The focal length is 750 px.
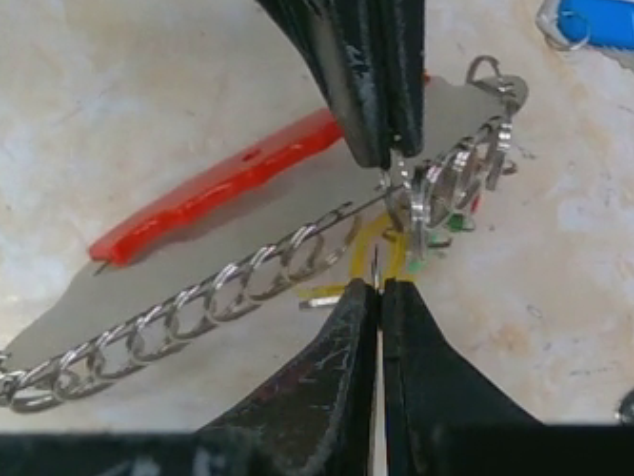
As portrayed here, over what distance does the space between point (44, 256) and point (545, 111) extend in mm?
187

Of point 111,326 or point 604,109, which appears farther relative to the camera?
point 604,109

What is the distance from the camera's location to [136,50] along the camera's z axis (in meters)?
0.258

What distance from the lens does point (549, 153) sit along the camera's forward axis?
0.282m

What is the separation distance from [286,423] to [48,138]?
19.4cm

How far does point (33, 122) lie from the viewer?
0.815ft

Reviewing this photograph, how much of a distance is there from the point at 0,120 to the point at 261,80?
84 mm

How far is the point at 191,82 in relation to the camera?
260 mm

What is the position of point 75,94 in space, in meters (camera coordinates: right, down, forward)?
(-0.078, -0.047, 0.252)

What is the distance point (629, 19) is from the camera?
29.2cm

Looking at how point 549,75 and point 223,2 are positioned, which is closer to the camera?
point 223,2

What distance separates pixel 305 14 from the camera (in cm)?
14.5

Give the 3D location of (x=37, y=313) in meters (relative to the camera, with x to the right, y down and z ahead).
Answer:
(-0.085, 0.023, 0.240)

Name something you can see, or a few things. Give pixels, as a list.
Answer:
- red band (217, 189)

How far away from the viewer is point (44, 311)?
0.790ft

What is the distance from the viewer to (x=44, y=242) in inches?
9.60

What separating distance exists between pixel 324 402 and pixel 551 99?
9.07 inches

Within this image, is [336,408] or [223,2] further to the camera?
[223,2]
